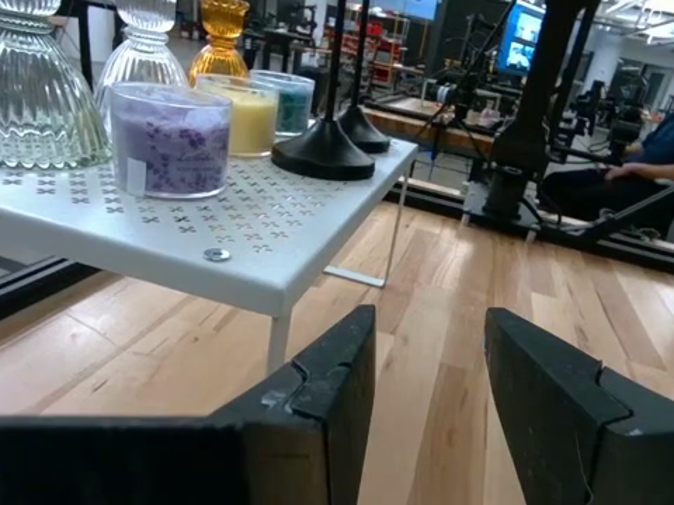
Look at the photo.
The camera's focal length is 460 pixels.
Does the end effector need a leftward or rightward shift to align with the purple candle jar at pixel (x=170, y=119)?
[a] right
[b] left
b
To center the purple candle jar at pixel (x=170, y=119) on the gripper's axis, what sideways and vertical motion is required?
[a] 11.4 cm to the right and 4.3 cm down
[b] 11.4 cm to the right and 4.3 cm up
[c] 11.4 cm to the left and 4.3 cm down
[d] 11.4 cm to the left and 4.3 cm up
d
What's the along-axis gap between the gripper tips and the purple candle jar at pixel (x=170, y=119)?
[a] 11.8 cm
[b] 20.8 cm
a
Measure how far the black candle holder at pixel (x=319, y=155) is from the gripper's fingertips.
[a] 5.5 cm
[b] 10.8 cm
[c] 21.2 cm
c
